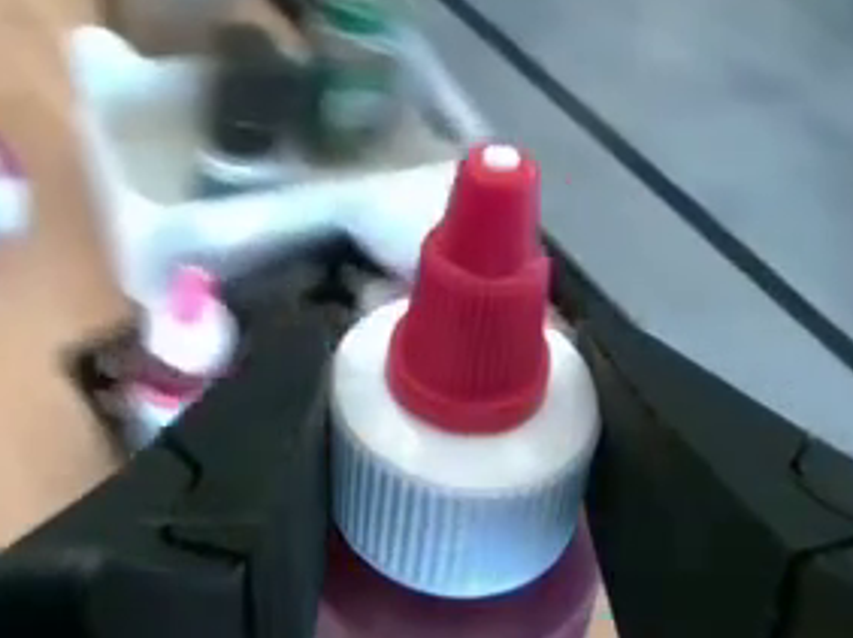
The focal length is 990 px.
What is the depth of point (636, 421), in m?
0.08
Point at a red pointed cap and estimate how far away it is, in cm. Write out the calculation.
Pixel: (470, 337)
Edge pixels: (465, 431), (473, 153)
Span in pixels = sqrt((473 - 465)**2 + (431 - 153)**2) = 278 px
Real span ~ 2.5 cm
Distance = focal length * real span / span in pixels = 990 * 2.5 / 278 = 8.9 cm
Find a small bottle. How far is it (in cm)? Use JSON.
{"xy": [186, 343], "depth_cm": 36.2}
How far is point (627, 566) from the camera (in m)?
0.09
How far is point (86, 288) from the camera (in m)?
0.49
